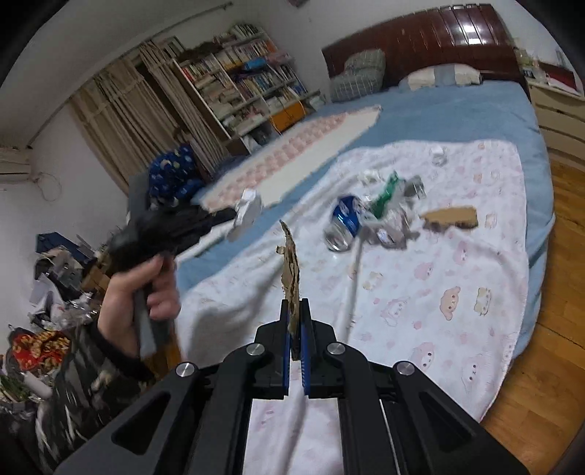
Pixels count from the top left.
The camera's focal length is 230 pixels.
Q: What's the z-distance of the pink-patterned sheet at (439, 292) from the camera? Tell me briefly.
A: 20.3 centimeters.
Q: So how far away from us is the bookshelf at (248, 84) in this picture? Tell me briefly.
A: Approximately 207.5 centimeters.
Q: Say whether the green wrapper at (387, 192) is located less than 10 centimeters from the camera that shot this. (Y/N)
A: N.
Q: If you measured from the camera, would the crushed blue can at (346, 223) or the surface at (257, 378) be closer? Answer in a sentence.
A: The surface at (257, 378) is closest.
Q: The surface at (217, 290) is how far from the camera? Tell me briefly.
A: Looks like 45.5 centimeters.
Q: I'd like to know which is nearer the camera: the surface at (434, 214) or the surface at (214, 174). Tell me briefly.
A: The surface at (434, 214), by the look of it.
